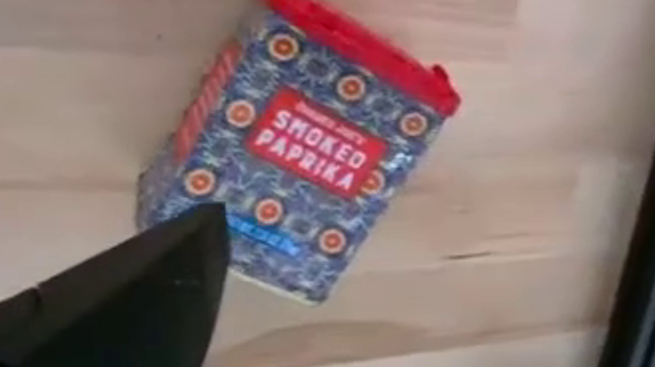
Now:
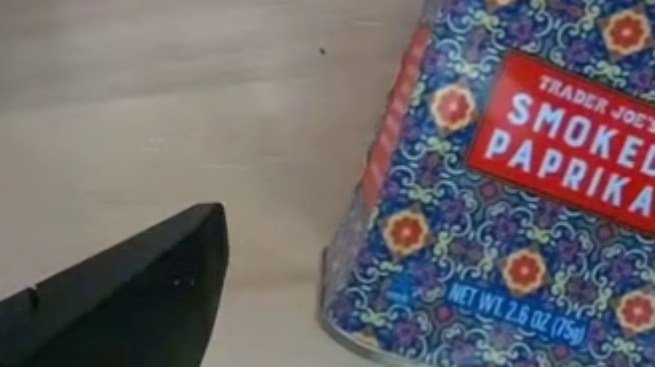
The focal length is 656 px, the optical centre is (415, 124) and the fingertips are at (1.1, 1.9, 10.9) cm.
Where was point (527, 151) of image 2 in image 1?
[282, 144]
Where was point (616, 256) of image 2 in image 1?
[325, 209]
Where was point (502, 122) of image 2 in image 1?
[269, 125]
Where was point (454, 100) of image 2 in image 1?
[242, 110]
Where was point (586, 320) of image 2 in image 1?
[301, 242]
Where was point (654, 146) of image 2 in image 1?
[357, 151]
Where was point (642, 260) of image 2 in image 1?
[339, 213]
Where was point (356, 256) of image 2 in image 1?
[165, 190]
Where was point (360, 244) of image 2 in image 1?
[169, 184]
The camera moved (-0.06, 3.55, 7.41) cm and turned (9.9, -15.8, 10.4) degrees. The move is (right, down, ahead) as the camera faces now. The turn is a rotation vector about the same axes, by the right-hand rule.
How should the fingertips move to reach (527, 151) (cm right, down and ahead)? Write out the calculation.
In image 1: (282, 144)
Lens distortion: small
Corrected for the turn = (282, 144) rotated by (-9.9, 15.8, -10.4) degrees = (480, 266)
Disparity in y = 266 − 151 = 115 px
Pixels from centre = 266 − 124 = 142 px
Depth = (focal length × move down − pixels from centre × move ahead) ÷ disparity = (656 × 3.55 − 142 × 7.41) ÷ 115 = (2328.8 − 1052.22) ÷ 115 = 1276.58 ÷ 115 = 11.1 cm
Right of the camera = (x − centre x) × depth ÷ focal length = (527 − 415) × 11.1 ÷ 656 = 1.9 cm
Down from the camera = (y − centre y) × depth ÷ focal length = (151 − 124) × 11.1 ÷ 656 = 0.5 cm
Offset = (right, down, depth) − fingertips = (1.9, 0.5, 11.1) − (1.1, 1.9, 10.9) = (0.8, -1.4, 0.2) cm
If I closed now, would that point be between the fingertips? maybe
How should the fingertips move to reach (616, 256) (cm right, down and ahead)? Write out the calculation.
In image 1: (325, 209)
Lens distortion: small
Corrected for the turn = (325, 209) rotated by (-9.9, 15.8, -10.4) degrees = (535, 328)
Disparity in x = 535 − 616 = -81 px
Pixels from centre = 535 − 415 = 120 px
Depth = (focal length × move right − pixels from centre × move ahead) ÷ disparity = (656 × (-0.06) − 120 × 7.41) ÷ (-81) = (-39.36 − 889.2) ÷ (-81) = -928.56 ÷ (-81) = 11.5 cm
Right of the camera = (x − centre x) × depth ÷ focal length = (616 − 415) × 11.5 ÷ 656 = 3.5 cm
Down from the camera = (y − centre y) × depth ÷ focal length = (256 − 124) × 11.5 ÷ 656 = 2.3 cm
Offset = (right, down, depth) − fingertips = (3.5, 2.3, 11.5) − (1.1, 1.9, 10.9) = (2.4, 0.4, 0.6) cm
If I closed now, would that point be between the fingertips? maybe
